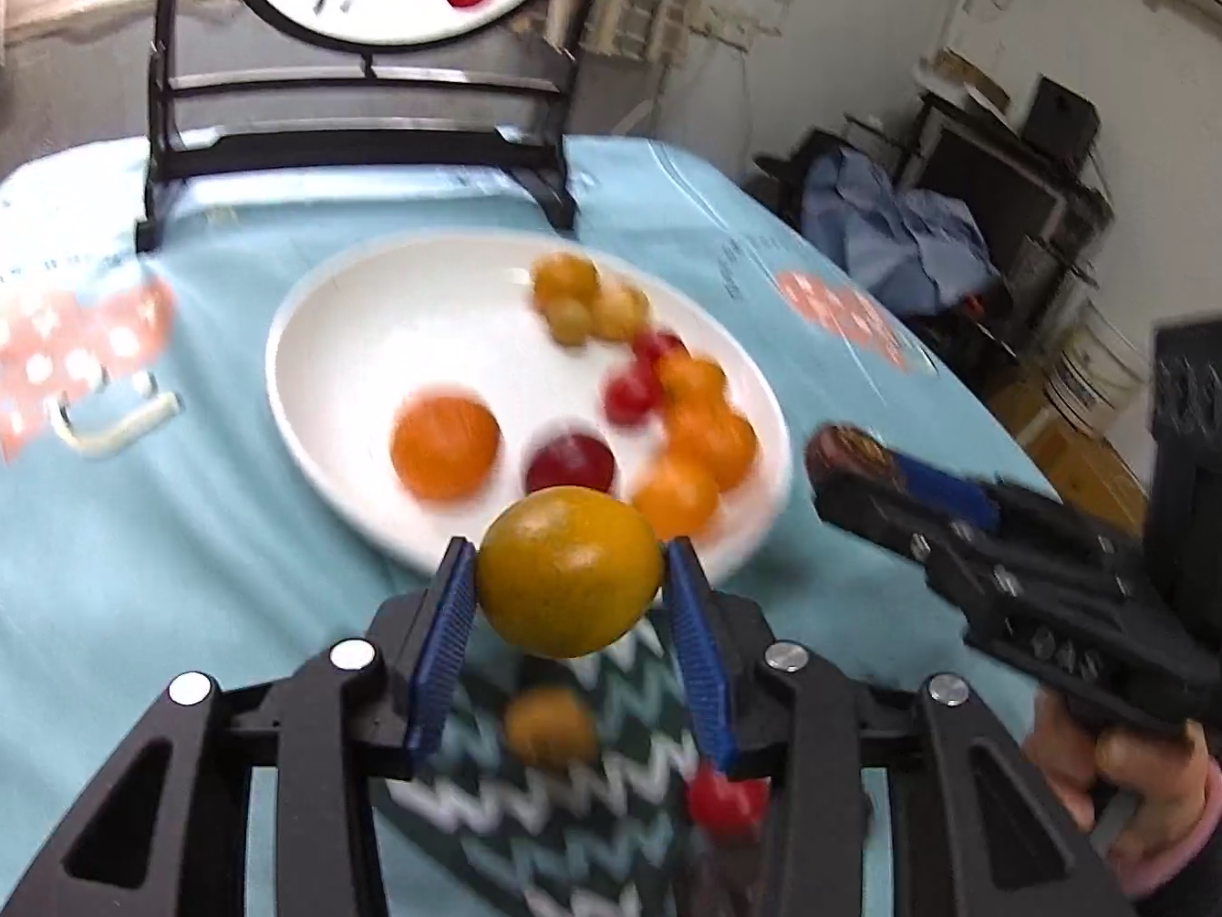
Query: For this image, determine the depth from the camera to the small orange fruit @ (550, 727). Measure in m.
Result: Roughly 0.15 meters.
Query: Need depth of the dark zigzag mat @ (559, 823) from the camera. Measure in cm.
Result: Roughly 14 centimeters.
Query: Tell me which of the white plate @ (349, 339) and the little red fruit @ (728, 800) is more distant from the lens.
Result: The white plate.
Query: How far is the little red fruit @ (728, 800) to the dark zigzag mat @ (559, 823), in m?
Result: Roughly 0.05 meters.
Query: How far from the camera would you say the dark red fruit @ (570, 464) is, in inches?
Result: Roughly 8 inches.
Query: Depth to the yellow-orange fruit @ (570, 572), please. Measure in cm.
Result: Roughly 11 centimeters.
